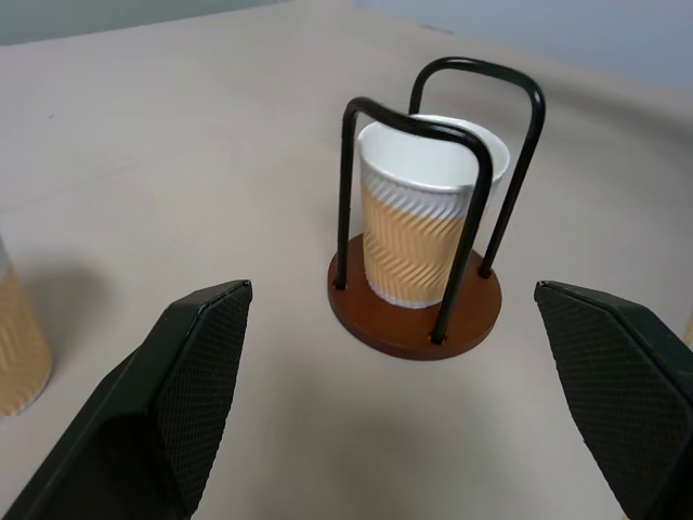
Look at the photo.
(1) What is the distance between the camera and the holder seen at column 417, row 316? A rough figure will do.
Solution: About 24cm.
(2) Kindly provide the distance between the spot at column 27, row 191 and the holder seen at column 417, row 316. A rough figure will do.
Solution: About 30cm.
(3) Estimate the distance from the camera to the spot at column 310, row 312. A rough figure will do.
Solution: About 25cm.
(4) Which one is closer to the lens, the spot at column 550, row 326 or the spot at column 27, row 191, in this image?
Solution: The spot at column 550, row 326.
